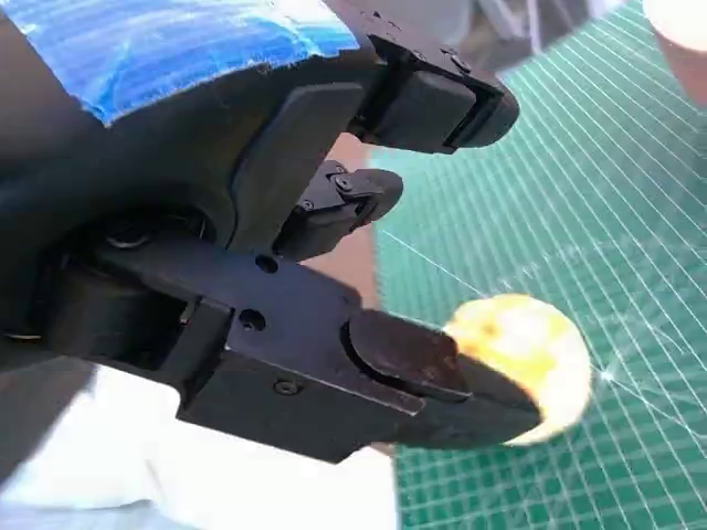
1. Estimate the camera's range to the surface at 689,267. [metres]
0.228 metres from the camera.
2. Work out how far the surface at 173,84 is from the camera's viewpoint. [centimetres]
Depth: 5.4 centimetres.
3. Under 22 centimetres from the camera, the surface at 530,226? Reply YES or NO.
NO.
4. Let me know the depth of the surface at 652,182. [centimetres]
Depth: 27.2 centimetres.
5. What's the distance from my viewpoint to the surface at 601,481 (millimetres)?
194 millimetres or so.
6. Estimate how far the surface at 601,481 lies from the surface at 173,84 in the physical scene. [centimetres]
Looks like 22.8 centimetres.
